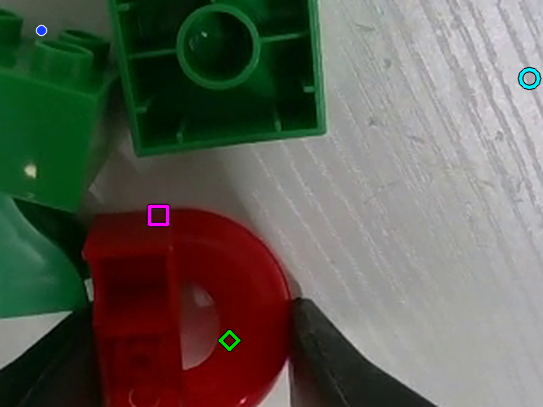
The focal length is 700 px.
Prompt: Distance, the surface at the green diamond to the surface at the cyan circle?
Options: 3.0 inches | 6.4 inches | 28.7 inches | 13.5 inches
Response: 3.0 inches

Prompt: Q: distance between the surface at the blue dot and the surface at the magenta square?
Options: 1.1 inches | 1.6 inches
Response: 1.6 inches

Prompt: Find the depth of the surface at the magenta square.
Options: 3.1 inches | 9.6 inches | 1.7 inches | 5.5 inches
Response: 5.5 inches

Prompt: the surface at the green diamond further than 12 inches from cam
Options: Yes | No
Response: No

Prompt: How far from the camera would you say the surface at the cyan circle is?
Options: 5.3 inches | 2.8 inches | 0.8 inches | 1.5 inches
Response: 5.3 inches

